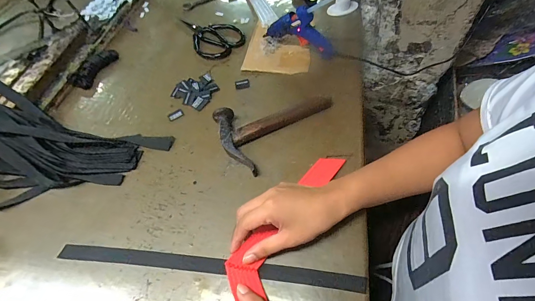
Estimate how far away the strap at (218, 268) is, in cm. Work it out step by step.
Opposite edges: (62, 248), (368, 284)
Real size: about 37.0 cm
Size in pixels = sqrt((368 - 62)^2 + (284 - 248)^2) = 308 px
Focal length: about 280 px
Depth = focal length * real size / size in pixels = 280 * 37.0 / 308 = 33.6 cm
